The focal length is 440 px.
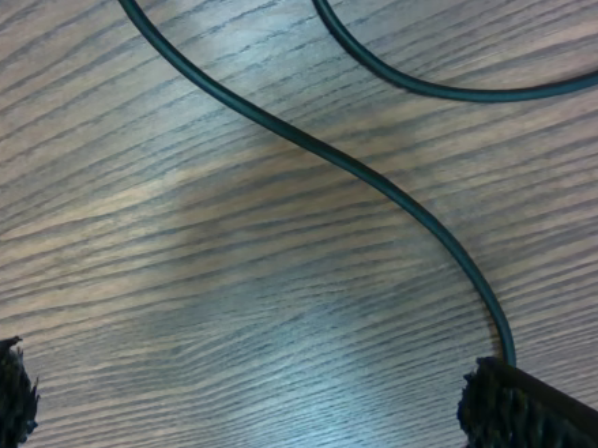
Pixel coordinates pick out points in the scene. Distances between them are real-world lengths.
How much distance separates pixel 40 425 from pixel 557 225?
24.7cm

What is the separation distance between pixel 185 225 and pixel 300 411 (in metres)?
0.099

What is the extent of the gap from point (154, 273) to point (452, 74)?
141 mm

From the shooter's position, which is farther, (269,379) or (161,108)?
(269,379)

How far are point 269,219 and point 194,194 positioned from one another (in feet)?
0.105

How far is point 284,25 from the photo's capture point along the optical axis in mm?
160

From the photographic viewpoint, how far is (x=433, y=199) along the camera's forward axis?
0.580 ft

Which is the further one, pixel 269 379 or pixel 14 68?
pixel 269 379

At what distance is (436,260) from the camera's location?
183mm

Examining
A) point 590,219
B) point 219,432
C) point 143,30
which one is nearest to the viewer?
point 143,30

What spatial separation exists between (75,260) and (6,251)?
0.103 ft

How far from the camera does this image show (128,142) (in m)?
0.170

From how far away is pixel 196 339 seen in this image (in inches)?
7.57

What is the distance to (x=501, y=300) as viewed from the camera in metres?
0.188

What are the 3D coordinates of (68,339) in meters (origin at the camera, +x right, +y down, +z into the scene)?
(-0.104, 0.053, 0.192)

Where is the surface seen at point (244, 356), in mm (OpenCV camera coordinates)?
(-24, 58, 194)

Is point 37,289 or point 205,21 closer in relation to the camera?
point 205,21

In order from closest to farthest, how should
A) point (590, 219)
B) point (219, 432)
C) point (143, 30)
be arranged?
point (143, 30), point (590, 219), point (219, 432)

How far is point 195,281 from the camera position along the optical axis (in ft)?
0.607

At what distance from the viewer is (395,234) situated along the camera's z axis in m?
0.181

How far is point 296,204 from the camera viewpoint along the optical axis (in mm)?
177

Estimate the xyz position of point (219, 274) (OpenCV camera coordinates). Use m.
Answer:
(-0.033, 0.021, 0.184)

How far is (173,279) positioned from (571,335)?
167mm
